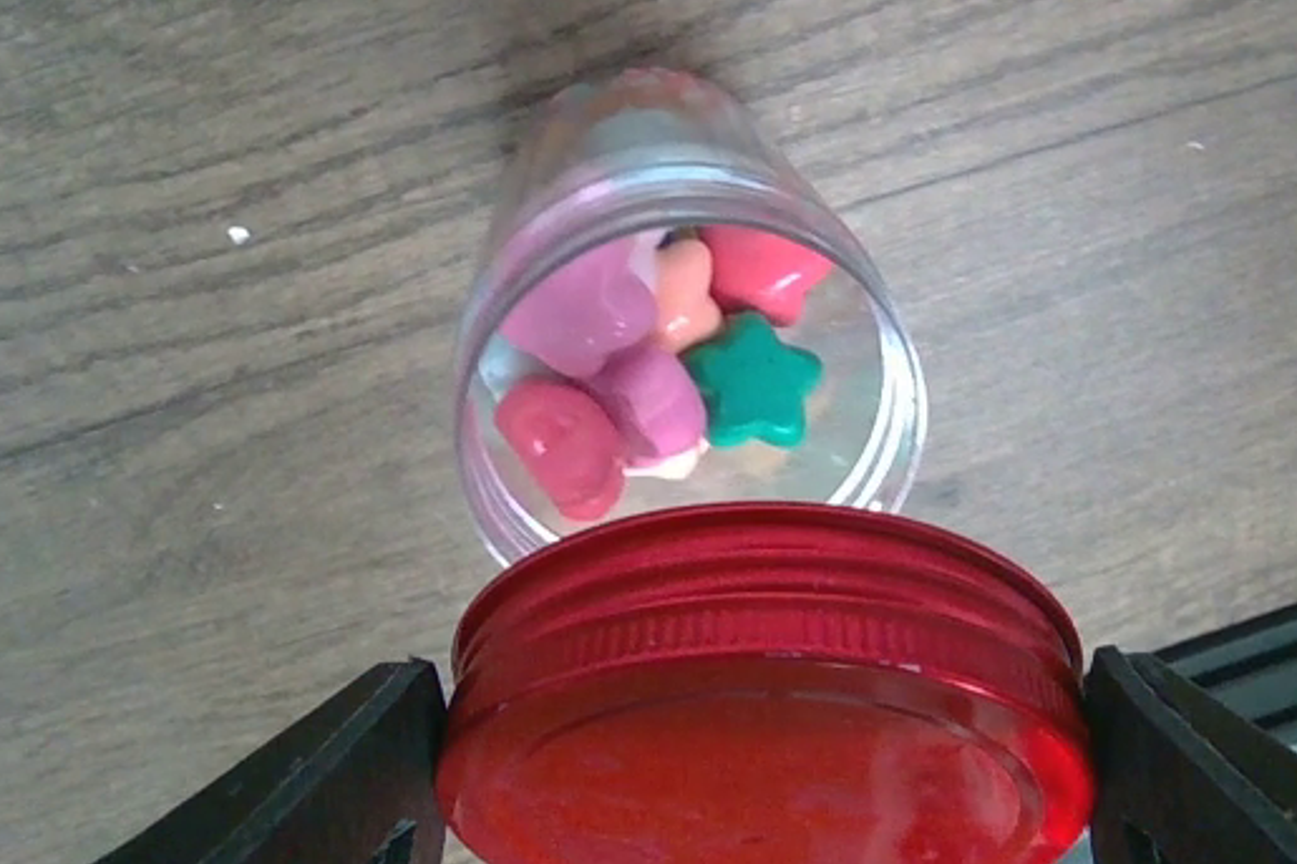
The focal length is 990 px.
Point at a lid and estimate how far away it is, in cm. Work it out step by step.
Pixel: (759, 721)
Endpoints: (449, 720), (1081, 720)
Span in the image = 1081 - 449 = 632 px
Physical span: about 5.3 cm
Depth = focal length * physical span / span in the image = 990 * 5.3 / 632 = 8.3 cm
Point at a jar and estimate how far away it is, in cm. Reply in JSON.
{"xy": [653, 149], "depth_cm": 14.6}
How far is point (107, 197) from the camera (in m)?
0.216
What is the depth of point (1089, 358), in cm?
27.3
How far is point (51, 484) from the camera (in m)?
0.240
